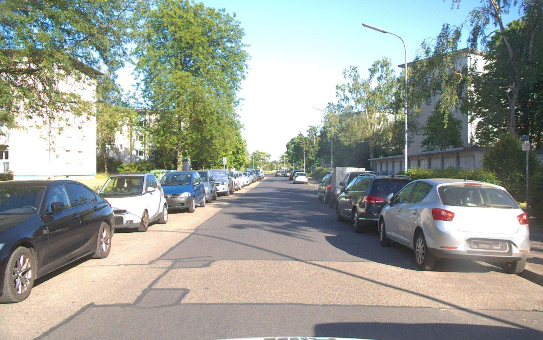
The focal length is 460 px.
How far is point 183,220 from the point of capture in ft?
48.5

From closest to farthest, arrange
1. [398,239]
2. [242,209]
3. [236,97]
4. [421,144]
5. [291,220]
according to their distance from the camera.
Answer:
[398,239], [291,220], [242,209], [421,144], [236,97]

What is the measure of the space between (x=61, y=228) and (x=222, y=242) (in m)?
3.82

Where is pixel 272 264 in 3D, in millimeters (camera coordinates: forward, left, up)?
(7540, 52, -1523)

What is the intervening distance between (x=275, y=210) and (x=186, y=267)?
1036 centimetres

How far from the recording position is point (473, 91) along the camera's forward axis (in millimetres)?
23958

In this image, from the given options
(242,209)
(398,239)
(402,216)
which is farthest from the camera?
(242,209)

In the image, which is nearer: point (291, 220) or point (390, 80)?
point (291, 220)

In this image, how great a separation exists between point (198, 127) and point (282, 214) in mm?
49140

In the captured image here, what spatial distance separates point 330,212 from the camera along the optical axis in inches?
687

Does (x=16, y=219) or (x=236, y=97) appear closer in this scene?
(x=16, y=219)

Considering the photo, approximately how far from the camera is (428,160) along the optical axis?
3615cm

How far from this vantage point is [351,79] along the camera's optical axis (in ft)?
203

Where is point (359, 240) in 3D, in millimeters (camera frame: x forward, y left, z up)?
(10345, -1898, -1585)

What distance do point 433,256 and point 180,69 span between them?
50.8 meters

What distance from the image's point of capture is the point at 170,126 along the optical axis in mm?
60968

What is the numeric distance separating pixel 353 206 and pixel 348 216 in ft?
2.59

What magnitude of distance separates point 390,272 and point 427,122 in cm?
5227

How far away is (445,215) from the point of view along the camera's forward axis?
7.06 metres

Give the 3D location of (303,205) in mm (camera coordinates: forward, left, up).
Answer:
(20341, -1225, -1635)

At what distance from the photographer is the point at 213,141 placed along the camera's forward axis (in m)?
60.7

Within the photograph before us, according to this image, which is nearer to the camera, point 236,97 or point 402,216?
point 402,216

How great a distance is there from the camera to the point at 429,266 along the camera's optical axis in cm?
726
